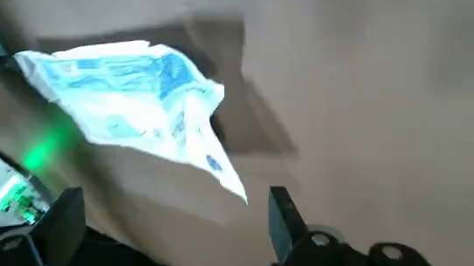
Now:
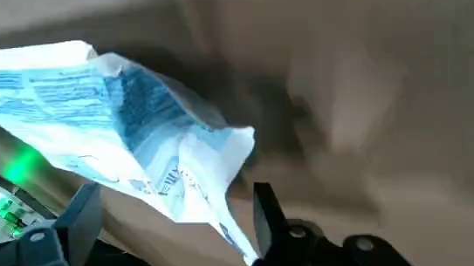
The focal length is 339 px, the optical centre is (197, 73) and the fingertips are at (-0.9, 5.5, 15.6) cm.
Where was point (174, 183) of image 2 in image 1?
[178, 130]
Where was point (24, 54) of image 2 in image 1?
[103, 47]
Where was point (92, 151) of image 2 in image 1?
[132, 110]
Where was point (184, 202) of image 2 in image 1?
[182, 146]
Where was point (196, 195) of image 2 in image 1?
[193, 135]
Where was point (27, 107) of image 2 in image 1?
[96, 81]
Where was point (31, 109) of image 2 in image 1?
[99, 83]
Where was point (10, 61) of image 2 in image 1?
[93, 51]
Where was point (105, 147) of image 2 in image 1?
[142, 106]
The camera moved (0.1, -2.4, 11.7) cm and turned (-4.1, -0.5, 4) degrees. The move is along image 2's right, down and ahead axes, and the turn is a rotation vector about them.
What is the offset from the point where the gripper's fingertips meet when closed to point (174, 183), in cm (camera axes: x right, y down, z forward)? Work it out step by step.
In image 1: (178, 130)
Lens distortion: small
Corrected for the turn = (178, 130) rotated by (4.1, 0.5, -4) degrees = (184, 106)
Parallax in y = 106 - 183 = -77 px
Pixels from centre = 106 - 73 = 33 px
Depth = (focal length * move down - pixels from centre * move ahead) / parallax = (339 * (-2.4) - 33 * 11.7) / (-77) = (-813.6 - 386.1) / (-77) = -1199.7 / (-77) = 15.6 cm
Right of the camera = (x - centre x) * depth / focal length = (174 - 197) * 15.6 / 339 = -1.1 cm
Down from the camera = (y - centre y) * depth / focal length = (183 - 73) * 15.6 / 339 = 5.1 cm
From the fingertips = (right, down, depth) - fingertips = (-1.1, 5.1, 15.6) - (-0.9, 5.5, 15.6) = (-0.2, -0.4, 0.0) cm
Between the fingers? yes
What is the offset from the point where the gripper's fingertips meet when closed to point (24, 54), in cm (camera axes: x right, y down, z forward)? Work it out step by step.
In image 1: (103, 47)
Lens distortion: small
Corrected for the turn = (103, 47) rotated by (4.1, 0.5, -4) degrees = (103, 29)
Parallax in x = 103 - 24 = 79 px
Pixels from centre = 103 - 197 = -94 px
Depth = (focal length * move right - pixels from centre * move ahead) / parallax = (339 * 0.1 - (-94) * 11.7) / 79 = (33.9 - (-1099.8)) / 79 = 1133.7 / 79 = 14.4 cm
Right of the camera = (x - centre x) * depth / focal length = (24 - 197) * 14.4 / 339 = -7.3 cm
Down from the camera = (y - centre y) * depth / focal length = (54 - 73) * 14.4 / 339 = -0.8 cm
From the fingertips = (right, down, depth) - fingertips = (-7.3, -0.8, 14.4) - (-0.9, 5.5, 15.6) = (-6.4, -6.3, -1.2) cm
Between the fingers? no
